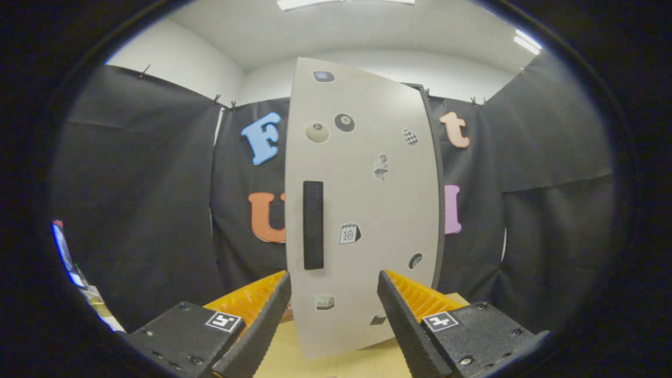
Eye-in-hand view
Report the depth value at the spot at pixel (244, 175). I'd estimate 100.1 cm.
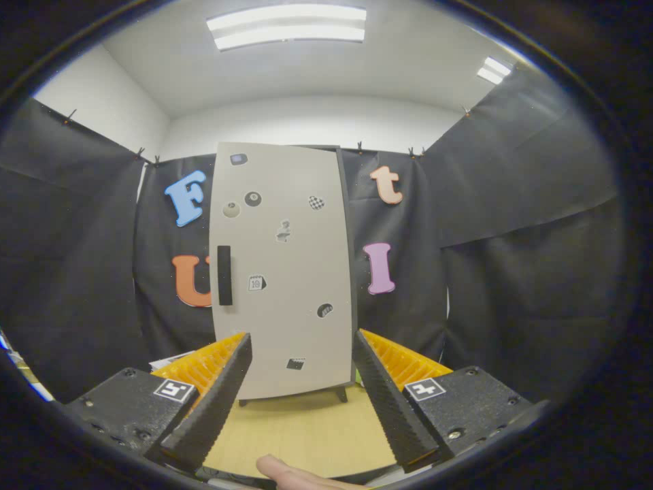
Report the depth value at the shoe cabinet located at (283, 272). I'd estimate 48.1 cm.
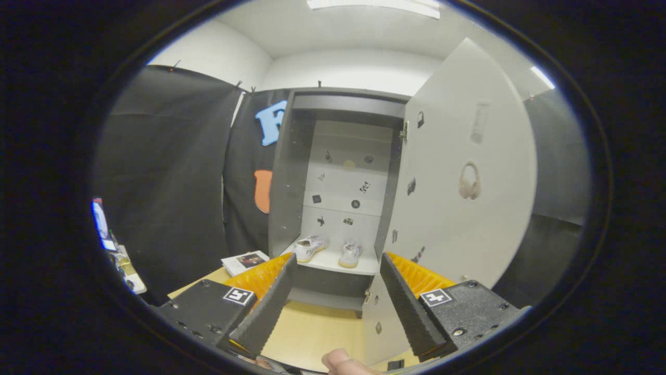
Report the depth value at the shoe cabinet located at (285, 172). I'd estimate 51.0 cm.
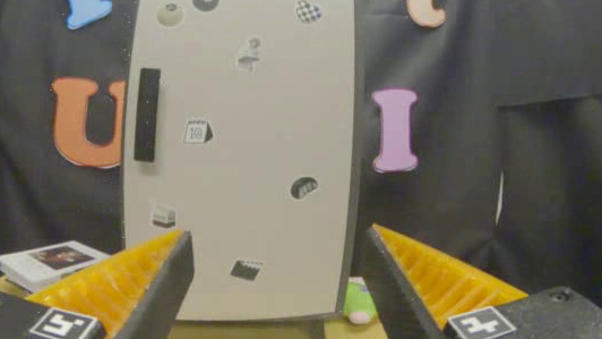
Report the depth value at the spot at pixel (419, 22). I'd estimate 107.0 cm.
